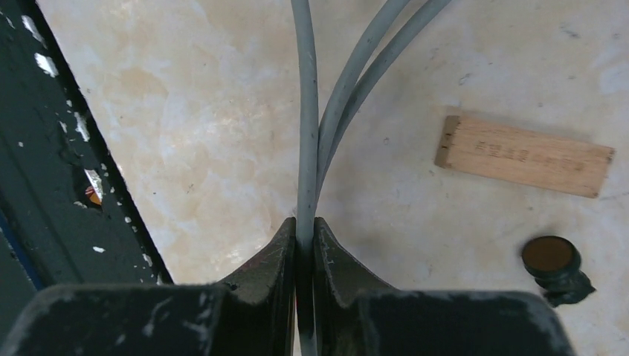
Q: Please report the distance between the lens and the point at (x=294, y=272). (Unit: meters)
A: 0.116 meters.
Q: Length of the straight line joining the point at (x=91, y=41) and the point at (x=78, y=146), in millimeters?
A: 51 millimeters.
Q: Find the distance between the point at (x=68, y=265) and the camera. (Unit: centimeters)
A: 17.3 centimeters.
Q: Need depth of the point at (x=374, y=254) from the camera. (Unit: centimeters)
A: 17.2 centimeters.
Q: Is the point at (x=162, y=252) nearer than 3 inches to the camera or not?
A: Nope.
